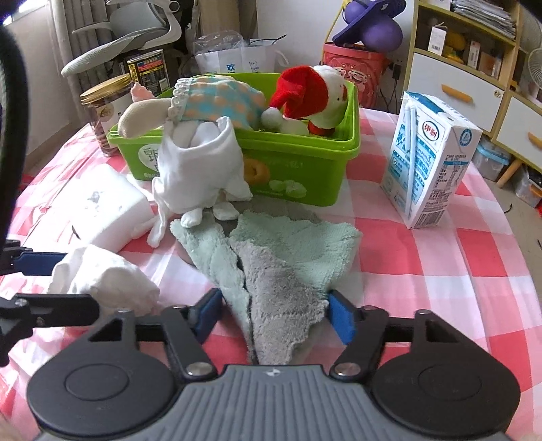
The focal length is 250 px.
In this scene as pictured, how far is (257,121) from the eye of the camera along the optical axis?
0.182 metres

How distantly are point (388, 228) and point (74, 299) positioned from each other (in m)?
0.235

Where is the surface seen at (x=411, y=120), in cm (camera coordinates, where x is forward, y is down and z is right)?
(16.4, -9.1, 11.0)

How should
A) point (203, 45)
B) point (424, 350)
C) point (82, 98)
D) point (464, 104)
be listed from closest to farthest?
point (424, 350)
point (82, 98)
point (464, 104)
point (203, 45)

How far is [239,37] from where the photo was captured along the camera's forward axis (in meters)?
0.828

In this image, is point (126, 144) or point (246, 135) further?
point (126, 144)

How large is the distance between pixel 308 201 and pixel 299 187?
0.016 metres

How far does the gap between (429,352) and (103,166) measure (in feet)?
0.960

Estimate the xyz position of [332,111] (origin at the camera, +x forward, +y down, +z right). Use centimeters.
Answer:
(23.8, -13.0, 6.3)

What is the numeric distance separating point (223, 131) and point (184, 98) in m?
0.041

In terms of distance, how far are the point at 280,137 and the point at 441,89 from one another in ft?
2.788

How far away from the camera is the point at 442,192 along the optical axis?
6.63 inches

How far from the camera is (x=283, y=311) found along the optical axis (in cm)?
11.8

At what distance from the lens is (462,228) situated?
199mm

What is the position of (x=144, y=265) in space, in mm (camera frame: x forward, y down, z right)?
(181, 24, -102)

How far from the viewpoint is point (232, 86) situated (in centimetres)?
16.6

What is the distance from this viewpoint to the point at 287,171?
19.6cm

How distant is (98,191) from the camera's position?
19.3 centimetres

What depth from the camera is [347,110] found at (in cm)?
24.3

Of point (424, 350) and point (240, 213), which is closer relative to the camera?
point (424, 350)

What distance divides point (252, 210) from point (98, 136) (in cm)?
28.2

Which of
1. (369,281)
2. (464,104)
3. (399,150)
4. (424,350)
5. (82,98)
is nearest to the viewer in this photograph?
(424,350)

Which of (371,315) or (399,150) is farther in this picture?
(399,150)
